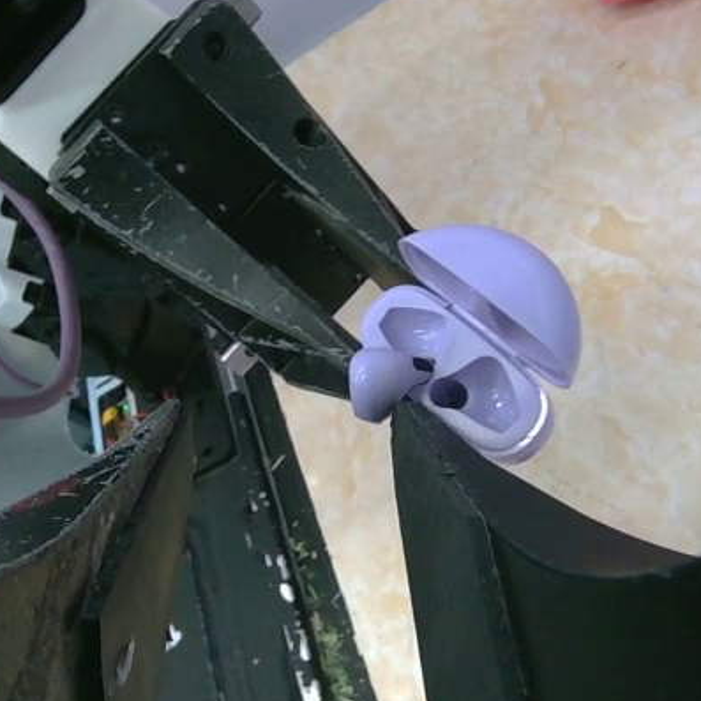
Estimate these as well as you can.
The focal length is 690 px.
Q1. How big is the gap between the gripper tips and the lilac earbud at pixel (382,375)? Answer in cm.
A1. about 2.0 cm

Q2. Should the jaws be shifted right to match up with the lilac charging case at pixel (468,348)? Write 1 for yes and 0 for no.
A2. 1

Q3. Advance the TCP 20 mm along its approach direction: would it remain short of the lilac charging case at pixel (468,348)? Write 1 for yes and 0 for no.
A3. 0

